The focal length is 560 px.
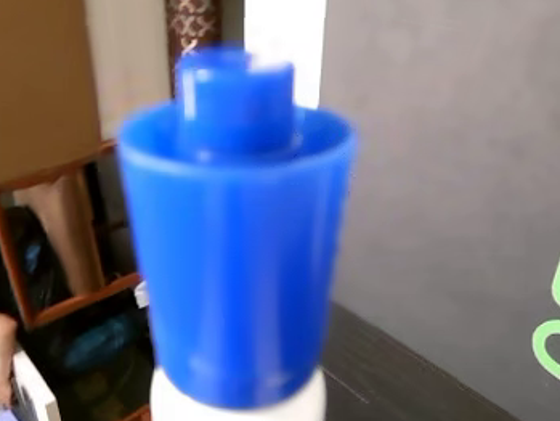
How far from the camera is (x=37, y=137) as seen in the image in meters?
0.671

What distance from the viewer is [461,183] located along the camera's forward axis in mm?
333

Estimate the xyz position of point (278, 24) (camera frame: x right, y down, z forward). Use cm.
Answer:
(-0.1, -13.3, 40.0)

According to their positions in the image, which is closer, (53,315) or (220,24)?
(220,24)

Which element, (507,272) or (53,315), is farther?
(53,315)

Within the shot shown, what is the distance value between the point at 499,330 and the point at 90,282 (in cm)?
159.3

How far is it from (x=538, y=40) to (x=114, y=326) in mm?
1817

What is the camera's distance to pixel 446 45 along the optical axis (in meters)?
0.312

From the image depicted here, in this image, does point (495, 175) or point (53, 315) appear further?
point (53, 315)

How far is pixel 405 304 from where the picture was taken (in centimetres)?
39.5

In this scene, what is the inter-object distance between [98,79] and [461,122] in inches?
20.47

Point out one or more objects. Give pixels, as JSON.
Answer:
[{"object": "marker", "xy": [233, 296]}]

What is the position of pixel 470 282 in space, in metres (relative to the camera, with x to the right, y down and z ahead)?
(0.117, 0.044, 0.350)

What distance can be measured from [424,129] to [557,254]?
100mm

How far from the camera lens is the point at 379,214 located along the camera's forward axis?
15.18 inches

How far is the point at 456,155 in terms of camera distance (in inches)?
12.96

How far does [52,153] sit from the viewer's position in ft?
2.279

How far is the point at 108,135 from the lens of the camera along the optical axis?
74.5 cm
